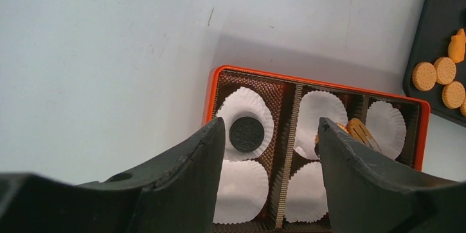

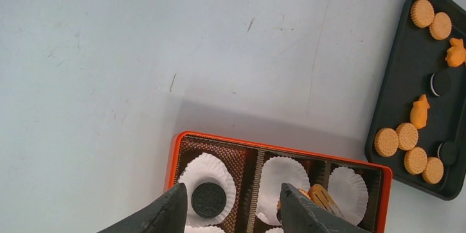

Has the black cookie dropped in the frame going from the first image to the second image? yes
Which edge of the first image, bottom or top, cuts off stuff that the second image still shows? top
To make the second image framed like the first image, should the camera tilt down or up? down
